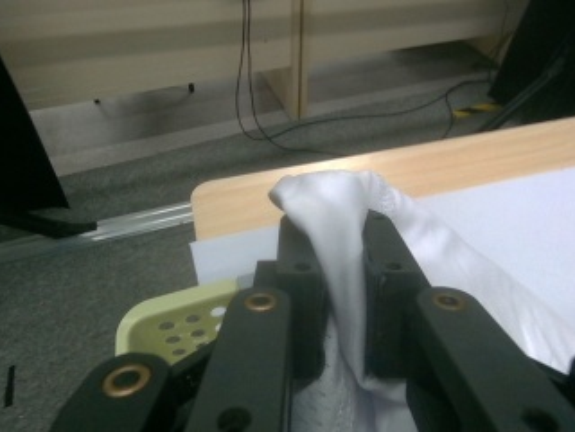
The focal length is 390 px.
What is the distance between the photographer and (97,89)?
1252mm

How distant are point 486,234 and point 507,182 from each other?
0.09 m

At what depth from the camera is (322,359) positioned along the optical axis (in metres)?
0.08

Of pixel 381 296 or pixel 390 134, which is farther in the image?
pixel 390 134

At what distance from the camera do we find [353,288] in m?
0.09

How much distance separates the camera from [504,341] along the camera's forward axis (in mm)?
60

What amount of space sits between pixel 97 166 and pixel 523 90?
1606 millimetres

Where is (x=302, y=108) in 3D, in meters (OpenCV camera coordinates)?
(0.064, -0.442, 1.606)

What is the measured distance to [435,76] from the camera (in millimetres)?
1896

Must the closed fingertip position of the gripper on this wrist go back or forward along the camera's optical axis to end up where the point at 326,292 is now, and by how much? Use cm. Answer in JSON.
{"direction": "back", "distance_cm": 2.4}

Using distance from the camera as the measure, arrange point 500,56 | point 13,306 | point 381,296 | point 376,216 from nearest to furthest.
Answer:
point 381,296 → point 376,216 → point 13,306 → point 500,56

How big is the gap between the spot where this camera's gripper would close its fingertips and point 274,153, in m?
1.39

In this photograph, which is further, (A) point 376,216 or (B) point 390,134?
(B) point 390,134

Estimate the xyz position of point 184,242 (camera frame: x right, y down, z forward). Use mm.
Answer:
(-313, 80, 1189)

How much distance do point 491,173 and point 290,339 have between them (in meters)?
0.46

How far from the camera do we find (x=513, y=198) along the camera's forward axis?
0.39 meters

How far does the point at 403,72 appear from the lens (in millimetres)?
1907

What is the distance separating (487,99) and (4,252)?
1951mm

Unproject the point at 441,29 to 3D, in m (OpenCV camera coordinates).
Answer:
(0.629, -0.760, 1.568)

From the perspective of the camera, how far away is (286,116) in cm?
164.1

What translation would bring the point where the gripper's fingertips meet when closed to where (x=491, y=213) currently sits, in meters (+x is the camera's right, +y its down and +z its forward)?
(0.186, -0.009, 0.262)

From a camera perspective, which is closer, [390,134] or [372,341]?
[372,341]

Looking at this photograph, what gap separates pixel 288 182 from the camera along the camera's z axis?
0.357 ft

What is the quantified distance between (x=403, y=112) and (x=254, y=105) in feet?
2.13

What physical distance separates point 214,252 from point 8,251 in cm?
108.2

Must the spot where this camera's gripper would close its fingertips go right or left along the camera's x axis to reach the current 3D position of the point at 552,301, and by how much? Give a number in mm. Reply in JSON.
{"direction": "right", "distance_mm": 202}

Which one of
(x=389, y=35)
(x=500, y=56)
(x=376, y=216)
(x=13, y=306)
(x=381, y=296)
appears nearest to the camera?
(x=381, y=296)
